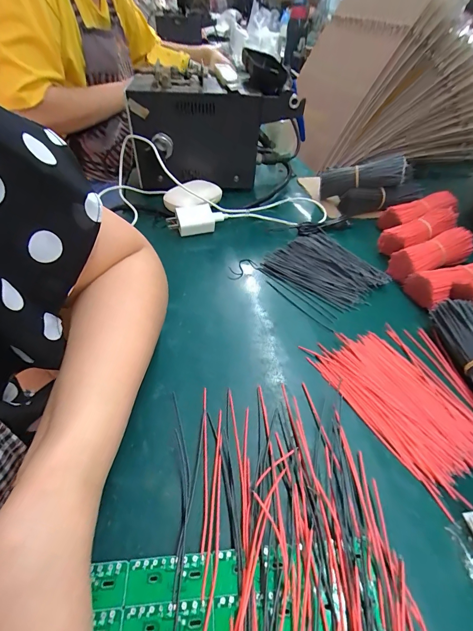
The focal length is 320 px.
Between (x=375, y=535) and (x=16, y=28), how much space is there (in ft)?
2.826

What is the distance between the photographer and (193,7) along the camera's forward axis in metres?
1.092

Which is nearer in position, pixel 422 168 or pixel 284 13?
pixel 422 168

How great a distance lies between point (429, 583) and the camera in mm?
188

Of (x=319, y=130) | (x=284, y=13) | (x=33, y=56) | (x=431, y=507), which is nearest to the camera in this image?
(x=431, y=507)

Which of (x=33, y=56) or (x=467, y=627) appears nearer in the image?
(x=467, y=627)

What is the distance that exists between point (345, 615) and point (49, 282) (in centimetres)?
26.6

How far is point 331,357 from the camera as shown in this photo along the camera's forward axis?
0.294 meters

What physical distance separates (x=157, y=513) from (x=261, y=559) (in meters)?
0.070

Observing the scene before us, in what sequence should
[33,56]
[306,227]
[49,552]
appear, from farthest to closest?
[33,56] > [306,227] > [49,552]

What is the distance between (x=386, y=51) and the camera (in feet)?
1.769

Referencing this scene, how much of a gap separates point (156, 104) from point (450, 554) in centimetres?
53.2

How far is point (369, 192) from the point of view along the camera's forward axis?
0.466m

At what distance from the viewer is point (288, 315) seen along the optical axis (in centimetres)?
34.0

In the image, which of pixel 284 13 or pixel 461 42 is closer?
pixel 461 42

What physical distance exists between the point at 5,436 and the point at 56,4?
0.750 m

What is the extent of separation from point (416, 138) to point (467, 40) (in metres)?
0.146

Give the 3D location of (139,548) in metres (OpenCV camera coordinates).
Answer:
(-0.059, 0.141, 0.191)

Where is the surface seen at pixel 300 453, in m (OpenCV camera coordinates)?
(0.046, 0.099, 0.227)

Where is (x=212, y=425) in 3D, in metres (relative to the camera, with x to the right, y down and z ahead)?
(-0.019, 0.086, 0.248)

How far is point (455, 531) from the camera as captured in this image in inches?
8.07

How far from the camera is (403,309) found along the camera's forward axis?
34.6 cm

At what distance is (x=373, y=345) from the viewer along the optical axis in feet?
1.002
